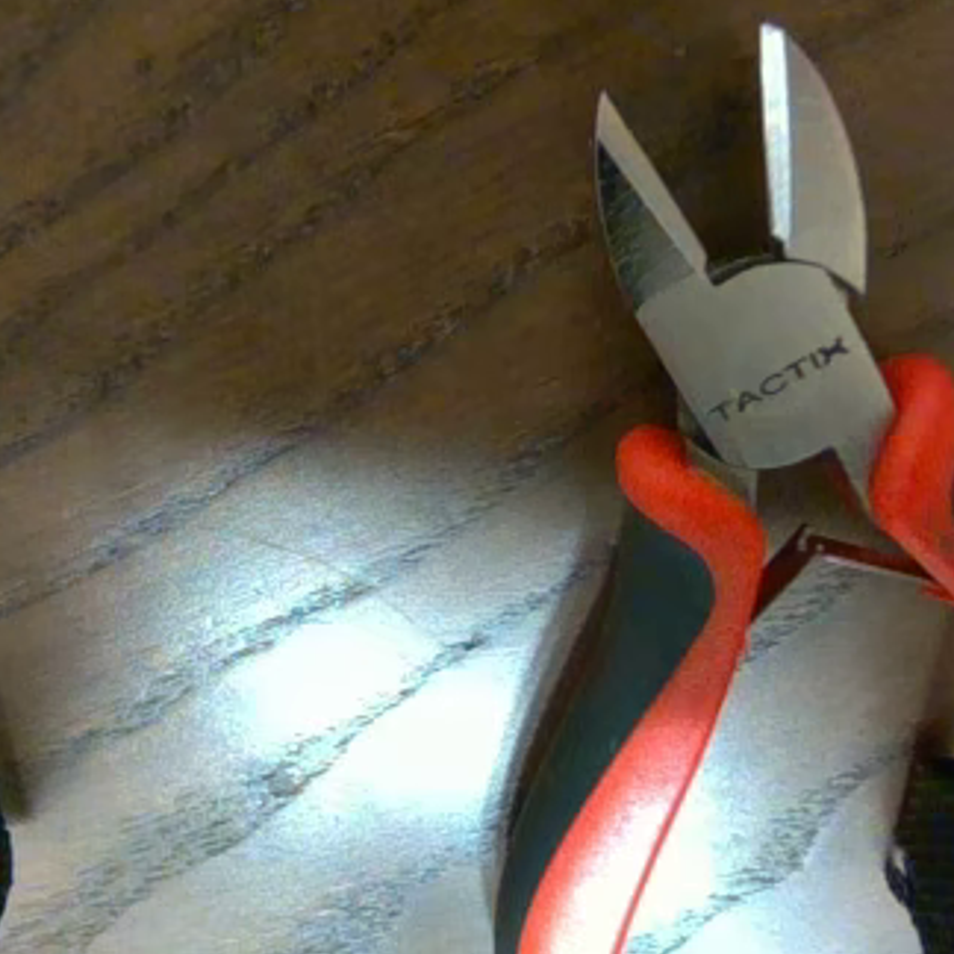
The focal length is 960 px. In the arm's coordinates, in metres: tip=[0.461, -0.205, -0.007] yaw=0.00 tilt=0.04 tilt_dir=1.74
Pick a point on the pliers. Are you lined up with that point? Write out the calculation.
Pliers: at (793, 407)
Spot straight below the gripper: (434, 817)
Error right in the picture ≈ 0.026 m
Error up in the picture ≈ 0.048 m
Picture right, in the arm's axes = (cos(yaw), sin(yaw)) = (cos(0.00), sin(0.00)) = (1.000, 0.000)
Picture up, in the arm's axes = (-sin(yaw), cos(yaw)) = (0.000, 1.000)
Move = error right · picture right + error up · picture up = 0.026 · (1.000, 0.000) + 0.048 · (0.000, 1.000) = (0.026, 0.048) m
New position = tip + move = (0.461, -0.205) + (0.026, 0.048) = (0.487, -0.157) m
Length of the move = √(0.026² + 0.048²) = 0.055 m
Lined up (within 0.02 m)? 0.055 ≥ 0.02, so no
